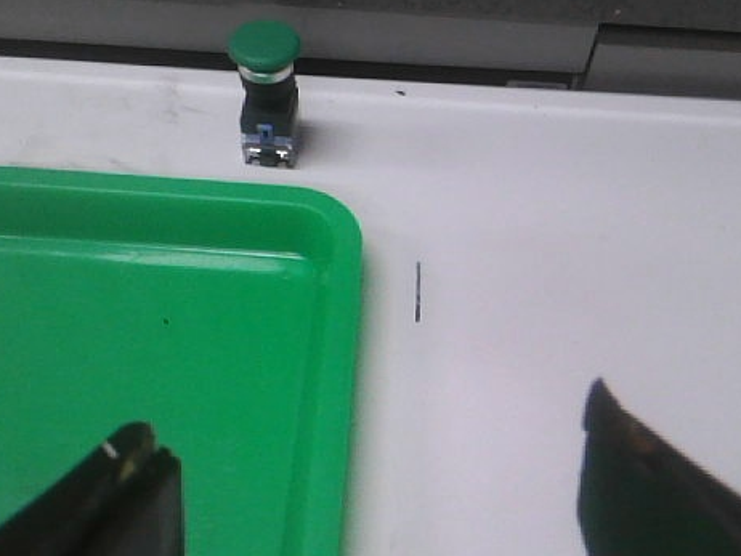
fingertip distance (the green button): 33 centimeters
